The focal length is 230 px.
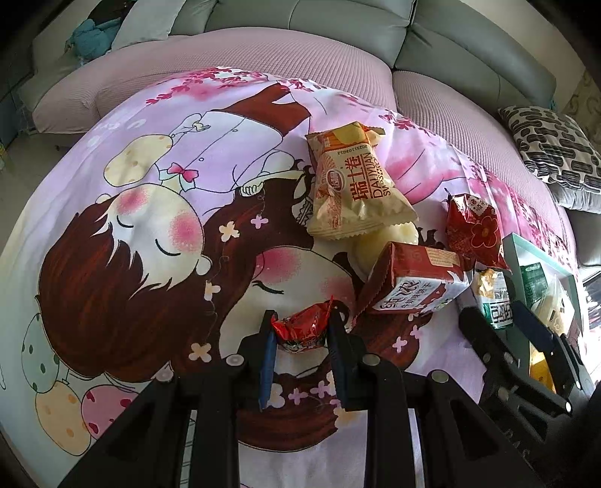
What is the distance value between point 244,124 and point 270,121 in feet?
0.081

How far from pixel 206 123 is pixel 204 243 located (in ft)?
0.404

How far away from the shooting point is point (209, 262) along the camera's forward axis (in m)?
0.134

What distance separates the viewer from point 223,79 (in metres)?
0.232

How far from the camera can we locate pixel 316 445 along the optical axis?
9.8 centimetres

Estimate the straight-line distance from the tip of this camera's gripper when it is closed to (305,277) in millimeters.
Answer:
26

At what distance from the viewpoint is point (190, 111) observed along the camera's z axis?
182mm

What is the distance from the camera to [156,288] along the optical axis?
4.70 inches

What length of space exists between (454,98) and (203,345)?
2.570 ft

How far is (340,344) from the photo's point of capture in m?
0.089

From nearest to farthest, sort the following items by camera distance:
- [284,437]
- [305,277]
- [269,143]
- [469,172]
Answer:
[284,437]
[305,277]
[269,143]
[469,172]

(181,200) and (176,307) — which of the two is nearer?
(176,307)

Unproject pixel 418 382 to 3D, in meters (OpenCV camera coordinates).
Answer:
(0.043, 0.045, 0.068)

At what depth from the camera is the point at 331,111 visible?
218 mm

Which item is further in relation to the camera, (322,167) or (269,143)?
(269,143)

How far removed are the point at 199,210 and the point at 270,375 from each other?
0.371 ft

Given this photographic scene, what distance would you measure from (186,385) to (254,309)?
0.066m

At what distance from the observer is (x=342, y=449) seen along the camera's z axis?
0.322 feet

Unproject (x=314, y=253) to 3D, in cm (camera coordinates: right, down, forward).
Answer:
(1.0, -0.3, 14.9)

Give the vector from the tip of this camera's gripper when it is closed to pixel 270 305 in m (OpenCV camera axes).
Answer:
(-0.017, -0.008, 0.000)

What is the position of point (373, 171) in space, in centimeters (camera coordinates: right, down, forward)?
(4.5, -5.3, 12.9)

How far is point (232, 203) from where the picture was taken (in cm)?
15.0

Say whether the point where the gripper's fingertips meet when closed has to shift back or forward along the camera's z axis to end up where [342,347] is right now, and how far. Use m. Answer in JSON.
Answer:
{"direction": "back", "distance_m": 0.043}

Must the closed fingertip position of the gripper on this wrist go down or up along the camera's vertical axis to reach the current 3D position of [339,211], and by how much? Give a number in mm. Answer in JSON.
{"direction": "up", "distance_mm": 63}

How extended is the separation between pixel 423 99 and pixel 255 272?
52.6cm

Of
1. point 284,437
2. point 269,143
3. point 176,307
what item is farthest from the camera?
point 269,143

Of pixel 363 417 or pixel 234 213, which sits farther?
pixel 234 213
